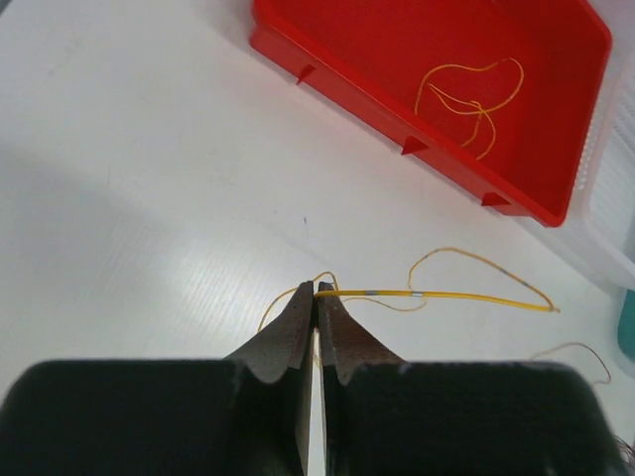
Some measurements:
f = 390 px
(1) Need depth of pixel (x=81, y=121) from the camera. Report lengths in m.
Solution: 0.317 m
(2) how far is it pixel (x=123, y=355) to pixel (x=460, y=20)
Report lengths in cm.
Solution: 55.0 cm
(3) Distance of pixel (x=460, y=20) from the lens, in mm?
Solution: 487 mm
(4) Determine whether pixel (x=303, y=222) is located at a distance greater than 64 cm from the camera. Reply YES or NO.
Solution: NO
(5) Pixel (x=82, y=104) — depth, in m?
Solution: 0.318 m
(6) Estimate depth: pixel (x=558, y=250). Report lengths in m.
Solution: 0.590 m
